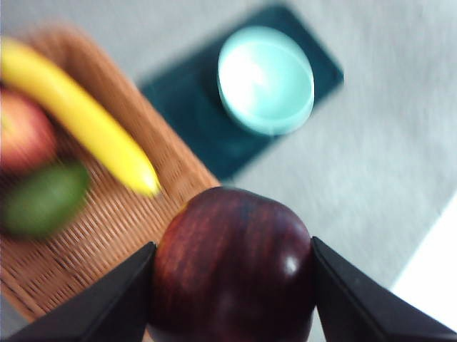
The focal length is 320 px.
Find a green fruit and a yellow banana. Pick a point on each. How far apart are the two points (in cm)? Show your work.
Green fruit: pixel (43, 202), depth ≈ 28.4 cm
Yellow banana: pixel (27, 71), depth ≈ 28.5 cm
Gap in the image plane ≈ 11.6 cm
Depth gap = 28.5 - 28.4 = 0.1 cm
Straight-line distance = √(gap in the image plane² + depth gap²) = √(11.6² + 0.1²) = 11.6 cm
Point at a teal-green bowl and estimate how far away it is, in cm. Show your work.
Location: (265, 80)
Opposite edges: (218, 80), (313, 80)
Size in the image = 313 - 218 = 95 px
Real size ≈ 11.8 cm
Depth = focal length × real size / size in the image = 320 × 11.8 / 95 = 39.7 cm
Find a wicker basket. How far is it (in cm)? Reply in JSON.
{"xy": [43, 273], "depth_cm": 31.3}
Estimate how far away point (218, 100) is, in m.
0.420
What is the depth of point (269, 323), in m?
0.092
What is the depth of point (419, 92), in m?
0.529
